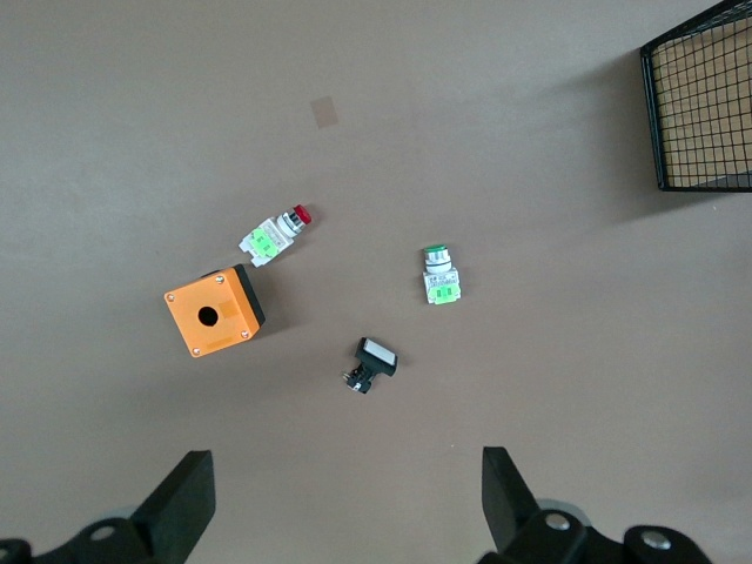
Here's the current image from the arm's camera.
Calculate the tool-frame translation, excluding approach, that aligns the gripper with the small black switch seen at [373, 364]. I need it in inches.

right 0.1 inches / down 2.3 inches

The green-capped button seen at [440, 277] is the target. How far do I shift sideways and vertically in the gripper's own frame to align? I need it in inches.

right 3.0 inches / up 1.6 inches

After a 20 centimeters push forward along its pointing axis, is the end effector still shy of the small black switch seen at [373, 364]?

yep

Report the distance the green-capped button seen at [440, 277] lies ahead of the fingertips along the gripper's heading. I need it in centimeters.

35.3 centimeters

